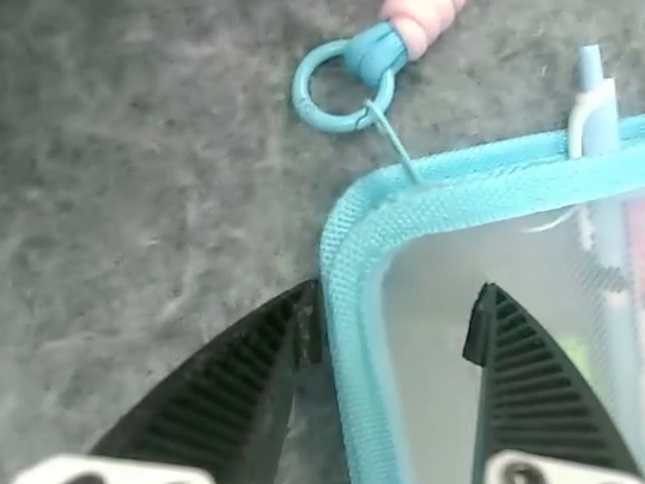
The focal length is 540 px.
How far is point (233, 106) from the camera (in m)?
0.124
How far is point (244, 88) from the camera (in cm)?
12.4
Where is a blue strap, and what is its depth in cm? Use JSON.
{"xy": [377, 50], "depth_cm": 12.5}
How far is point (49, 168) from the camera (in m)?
0.110
